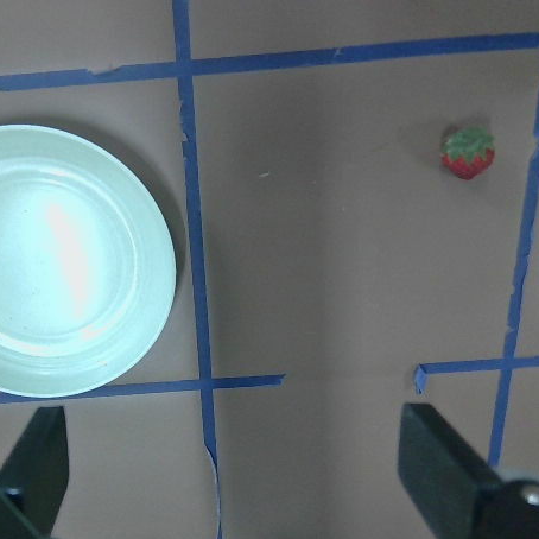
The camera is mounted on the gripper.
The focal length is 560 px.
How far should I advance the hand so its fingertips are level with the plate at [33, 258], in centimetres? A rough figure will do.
Roughly 24 cm ahead of the tips.
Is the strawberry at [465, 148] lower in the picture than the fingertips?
No.
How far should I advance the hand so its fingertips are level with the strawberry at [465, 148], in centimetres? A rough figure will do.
Roughly 22 cm ahead of the tips.
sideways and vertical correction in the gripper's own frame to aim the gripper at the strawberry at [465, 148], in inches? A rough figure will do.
Shift 6 in right and 3 in up.
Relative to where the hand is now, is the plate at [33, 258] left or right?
Hmm, left.
